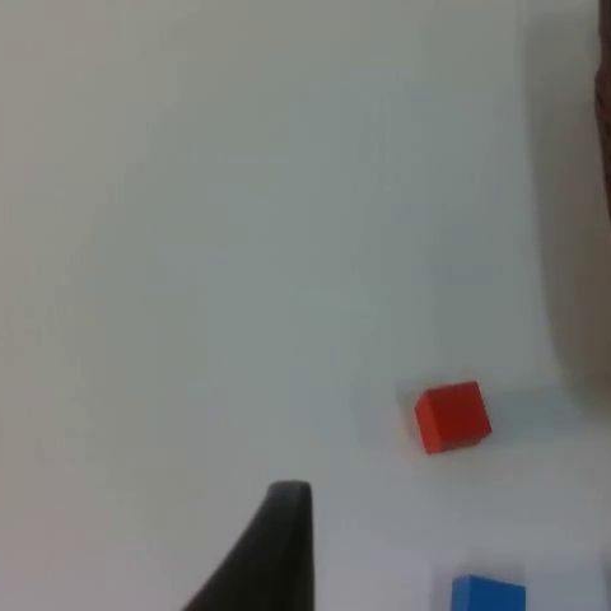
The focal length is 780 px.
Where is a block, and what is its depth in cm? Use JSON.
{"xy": [452, 419], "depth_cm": 40.6}
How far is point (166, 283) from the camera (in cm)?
44.4
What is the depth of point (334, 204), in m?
0.481
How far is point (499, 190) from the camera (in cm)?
50.3
